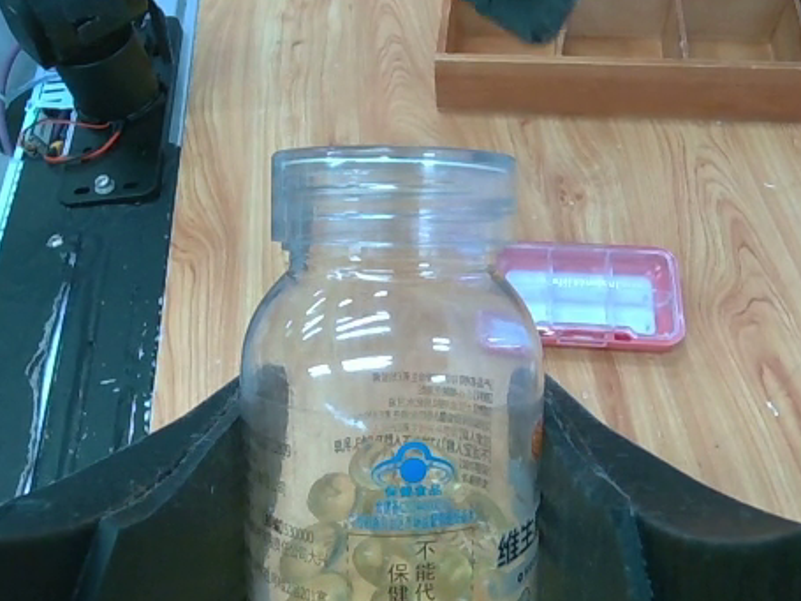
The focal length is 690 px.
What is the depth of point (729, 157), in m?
0.48
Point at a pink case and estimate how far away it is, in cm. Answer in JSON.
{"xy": [592, 296], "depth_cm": 41.2}
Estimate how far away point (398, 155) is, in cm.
9.3
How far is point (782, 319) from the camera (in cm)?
40.8
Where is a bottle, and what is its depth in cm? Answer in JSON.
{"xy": [391, 355], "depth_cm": 9.3}
